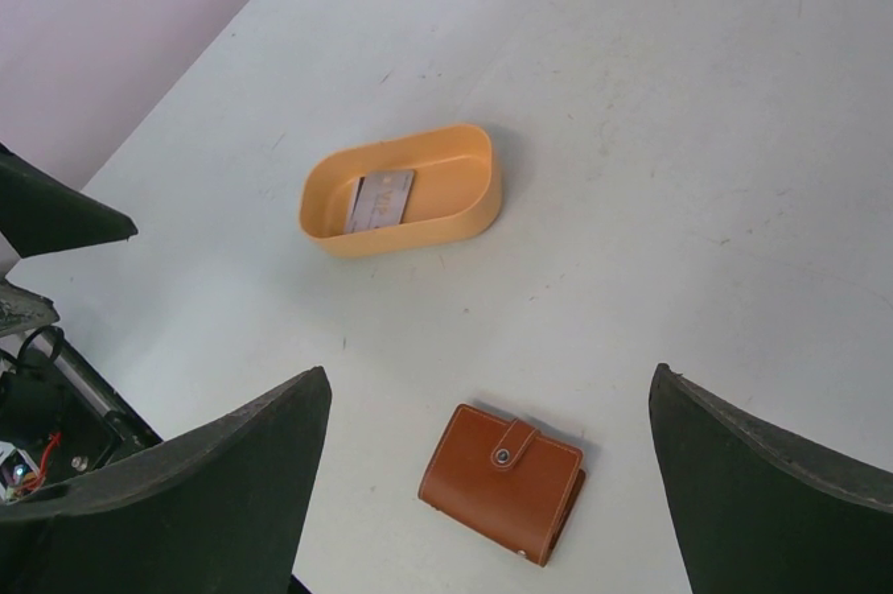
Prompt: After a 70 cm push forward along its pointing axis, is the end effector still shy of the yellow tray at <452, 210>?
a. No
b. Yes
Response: a

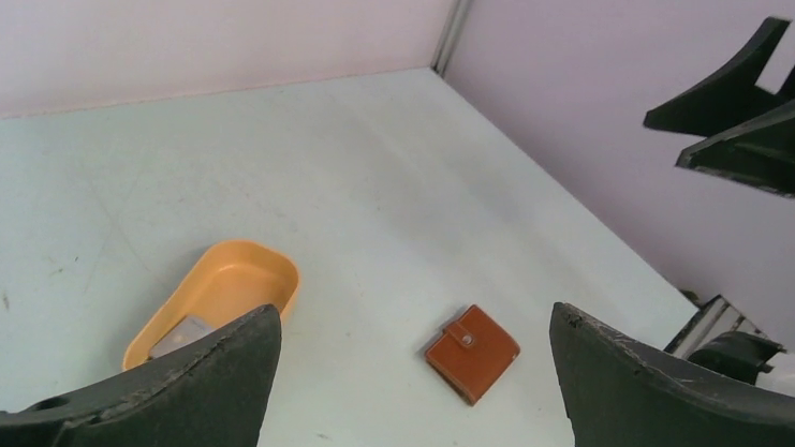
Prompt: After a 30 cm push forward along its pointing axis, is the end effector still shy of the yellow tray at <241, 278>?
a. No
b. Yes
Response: a

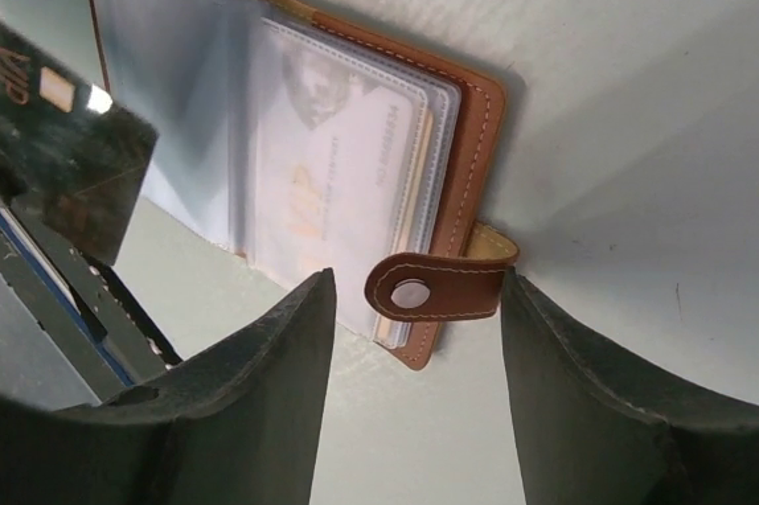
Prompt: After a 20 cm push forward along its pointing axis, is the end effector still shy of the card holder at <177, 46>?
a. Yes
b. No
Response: b

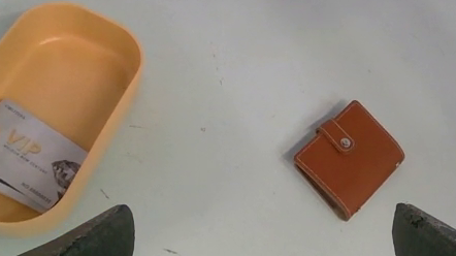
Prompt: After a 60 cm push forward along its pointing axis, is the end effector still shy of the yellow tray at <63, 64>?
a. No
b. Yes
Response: a

